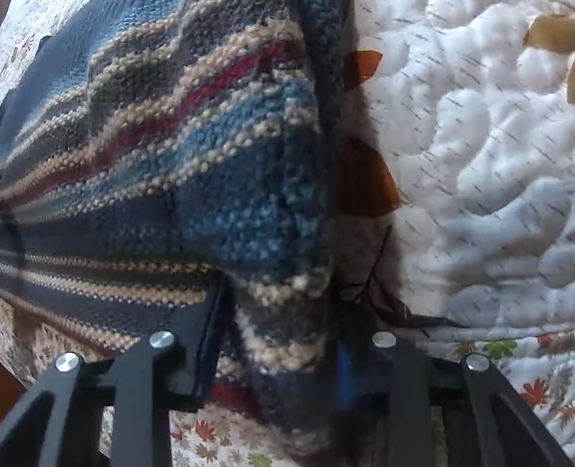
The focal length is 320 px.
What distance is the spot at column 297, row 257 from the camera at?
The depth is 8.3 centimeters.
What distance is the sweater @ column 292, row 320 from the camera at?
The depth is 8.6 centimeters.
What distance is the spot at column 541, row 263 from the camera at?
The depth is 7.9 centimeters.
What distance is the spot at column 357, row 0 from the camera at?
The depth is 9.9 centimeters.
